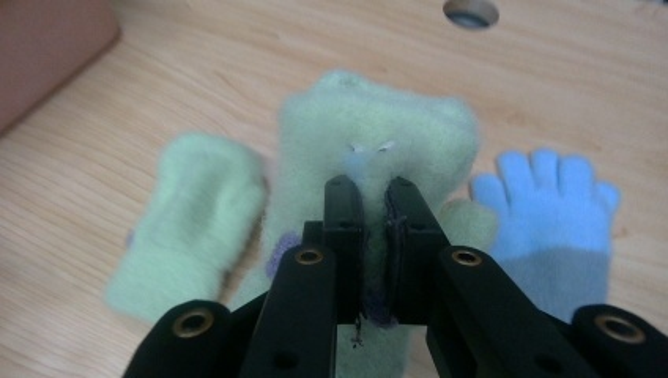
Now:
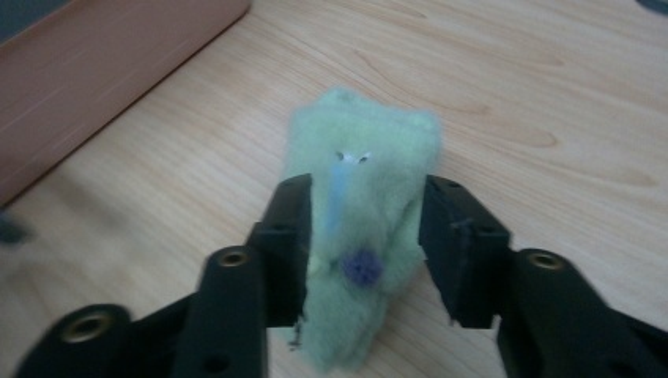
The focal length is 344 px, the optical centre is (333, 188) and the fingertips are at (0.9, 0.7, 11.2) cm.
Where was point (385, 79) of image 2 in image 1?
[241, 95]
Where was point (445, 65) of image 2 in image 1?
[292, 79]
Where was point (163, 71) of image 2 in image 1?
[29, 102]
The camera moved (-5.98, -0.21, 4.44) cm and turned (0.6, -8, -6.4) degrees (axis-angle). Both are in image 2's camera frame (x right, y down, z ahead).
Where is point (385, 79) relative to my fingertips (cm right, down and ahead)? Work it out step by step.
In image 1: (241, 95)
Lens distortion: small
Without the rotation = (241, 95) rotated by (-0.6, 8, 6.4) degrees = (301, 94)
Shift in x = 301 - 385 = -84 px
Pixels from centre = 301 - 333 = -32 px
Depth = (focal length × move right - pixels from centre × move ahead) / shift = (344 × (-5.98) - (-32) × 4.44) / (-84) = (-2057.12 - (-142.08)) / (-84) = -1915.04 / (-84) = 22.8 cm
Right of the camera = (x - centre x) × depth / focal length = (385 - 333) × 22.8 / 344 = 3.4 cm
Down from the camera = (y - centre y) × depth / focal length = (79 - 188) × 22.8 / 344 = -7.2 cm
From the fingertips = (right, down, depth) - fingertips = (3.4, -7.2, 22.8) - (0.9, 0.7, 11.2) = (2.5, -7.9, 11.6) cm
Would closing now pinch that exact spot? no
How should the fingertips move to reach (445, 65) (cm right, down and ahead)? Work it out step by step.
In image 1: (292, 79)
Lens distortion: small
Without the rotation = (292, 79) rotated by (-0.6, 8, 6.4) degrees = (352, 82)
Shift in x = 352 - 445 = -93 px
Pixels from centre = 352 - 333 = 19 px
Depth = (focal length × move right - pixels from centre × move ahead) / shift = (344 × (-5.98) - 19 × 4.44) / (-93) = (-2057.12 - 84.36) / (-93) = -2141.48 / (-93) = 23.0 cm
Right of the camera = (x - centre x) × depth / focal length = (445 - 333) × 23.0 / 344 = 7.5 cm
Down from the camera = (y - centre y) × depth / focal length = (65 - 188) × 23.0 / 344 = -8.2 cm
From the fingertips = (right, down, depth) - fingertips = (7.5, -8.2, 23.0) - (0.9, 0.7, 11.2) = (6.6, -8.9, 11.8) cm
Would closing now pinch that exact spot? no
